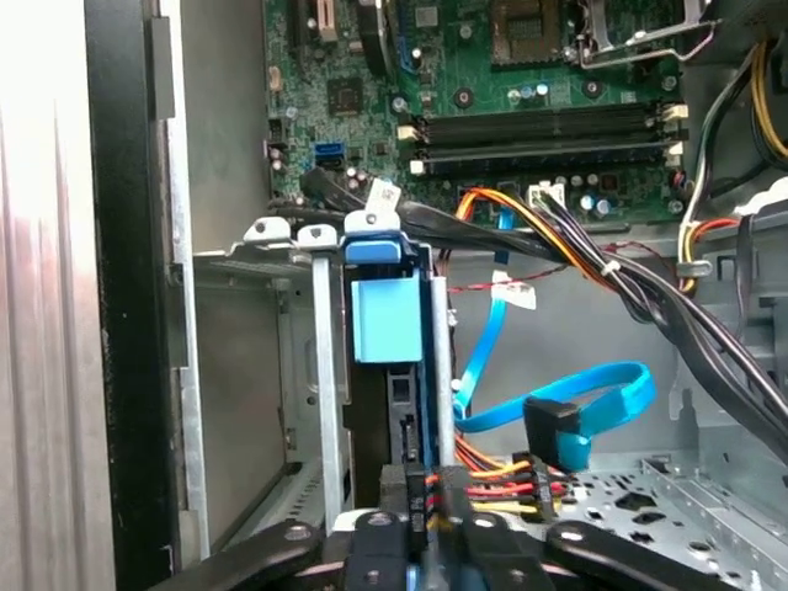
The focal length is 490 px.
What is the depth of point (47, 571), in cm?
33.4
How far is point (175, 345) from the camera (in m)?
0.148
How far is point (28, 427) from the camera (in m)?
0.335
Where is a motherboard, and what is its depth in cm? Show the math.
Location: (438, 97)
Edge pixels: (268, 103), (684, 114)
Size in the image = √((684 - 268)² + (114 - 103)²) = 416 px
Actual size ≈ 23.8 cm
Distance = focal length × actual size / size in the image = 490 × 23.8 / 416 = 28.0 cm
